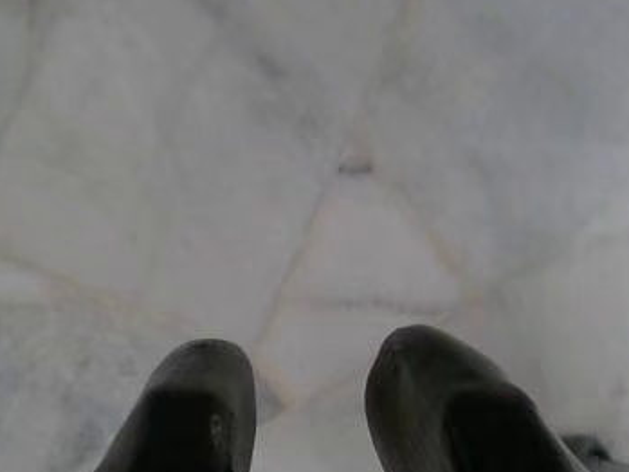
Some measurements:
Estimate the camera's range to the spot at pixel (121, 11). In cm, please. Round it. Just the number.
76
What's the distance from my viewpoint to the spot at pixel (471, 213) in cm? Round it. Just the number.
69
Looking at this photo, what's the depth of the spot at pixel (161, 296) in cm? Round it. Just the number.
69
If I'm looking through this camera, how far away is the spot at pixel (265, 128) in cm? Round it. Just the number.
71
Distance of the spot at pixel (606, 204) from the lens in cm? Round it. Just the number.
68
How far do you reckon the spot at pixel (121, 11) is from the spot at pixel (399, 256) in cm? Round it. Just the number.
38
